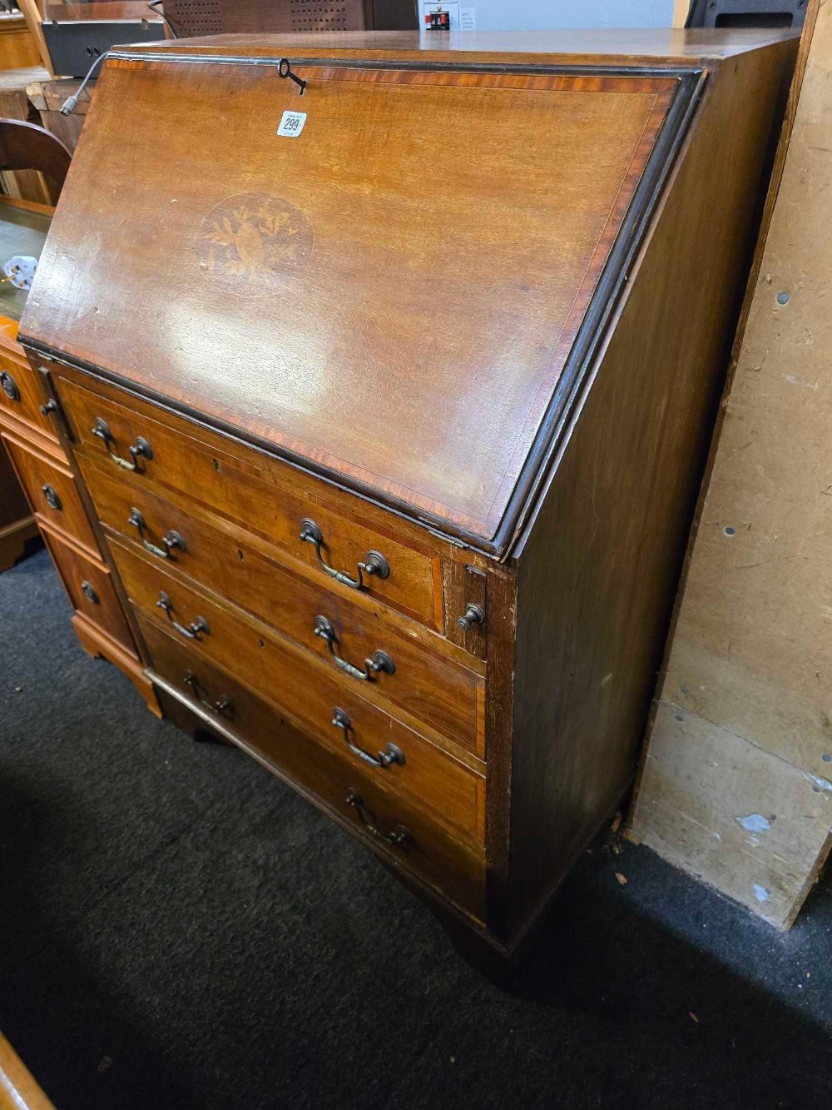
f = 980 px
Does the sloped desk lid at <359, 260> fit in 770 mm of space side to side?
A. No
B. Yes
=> B
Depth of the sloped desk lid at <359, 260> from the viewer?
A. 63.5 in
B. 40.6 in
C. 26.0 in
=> B
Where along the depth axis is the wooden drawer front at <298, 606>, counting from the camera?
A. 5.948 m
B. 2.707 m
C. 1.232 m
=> C
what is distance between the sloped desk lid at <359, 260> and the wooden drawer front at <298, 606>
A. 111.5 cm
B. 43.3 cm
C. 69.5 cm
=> B
